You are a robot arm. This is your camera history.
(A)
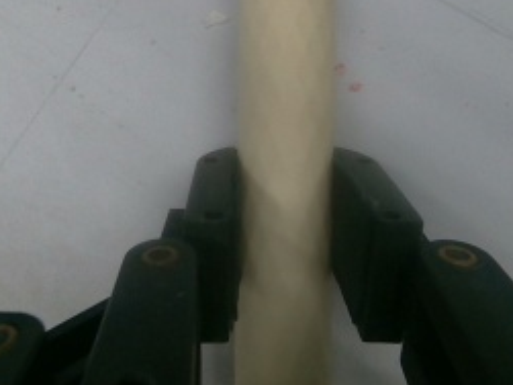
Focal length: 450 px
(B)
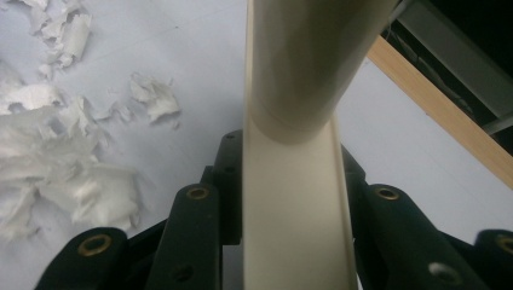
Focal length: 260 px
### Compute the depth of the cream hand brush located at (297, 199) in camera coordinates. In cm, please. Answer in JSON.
{"value_cm": 7.5}

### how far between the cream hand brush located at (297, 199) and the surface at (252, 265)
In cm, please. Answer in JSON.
{"value_cm": 2.1}

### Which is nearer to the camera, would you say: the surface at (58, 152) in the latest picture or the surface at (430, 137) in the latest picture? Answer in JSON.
{"value": "surface at (58, 152) in the latest picture"}

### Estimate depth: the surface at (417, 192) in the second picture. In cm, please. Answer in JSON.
{"value_cm": 21.1}

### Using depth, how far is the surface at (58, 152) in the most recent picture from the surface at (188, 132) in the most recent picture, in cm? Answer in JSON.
{"value_cm": 6.7}

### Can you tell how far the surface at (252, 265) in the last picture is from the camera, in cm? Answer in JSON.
{"value_cm": 6.6}

